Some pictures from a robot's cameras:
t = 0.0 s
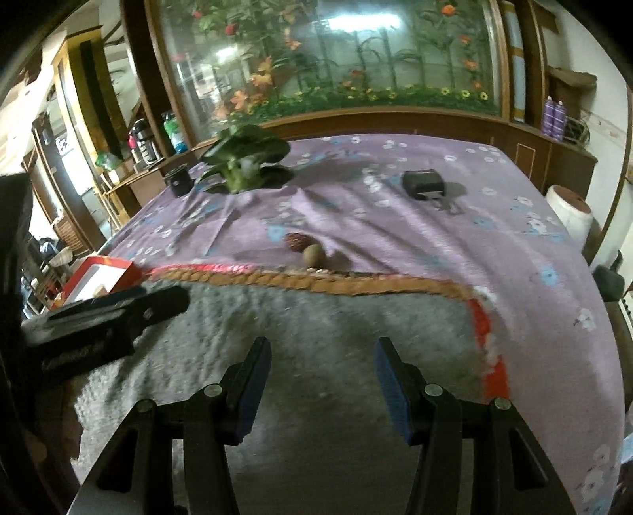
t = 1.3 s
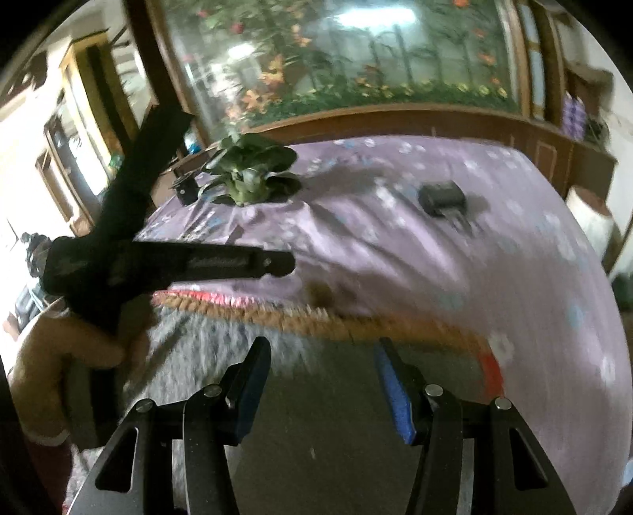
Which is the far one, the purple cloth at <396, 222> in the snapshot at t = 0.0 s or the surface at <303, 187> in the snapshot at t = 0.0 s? Looks like the surface at <303, 187> in the snapshot at t = 0.0 s.
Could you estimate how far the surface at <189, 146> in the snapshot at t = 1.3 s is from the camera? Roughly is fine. It's roughly 122 centimetres from the lens.
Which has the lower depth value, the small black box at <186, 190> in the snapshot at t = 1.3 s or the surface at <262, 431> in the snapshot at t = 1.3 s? The surface at <262, 431> in the snapshot at t = 1.3 s is in front.
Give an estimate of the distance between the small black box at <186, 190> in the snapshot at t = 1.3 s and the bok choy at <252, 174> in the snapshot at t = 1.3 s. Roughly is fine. It's about 27 centimetres.
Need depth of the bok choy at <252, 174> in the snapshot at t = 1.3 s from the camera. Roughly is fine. I'd estimate 29 centimetres.
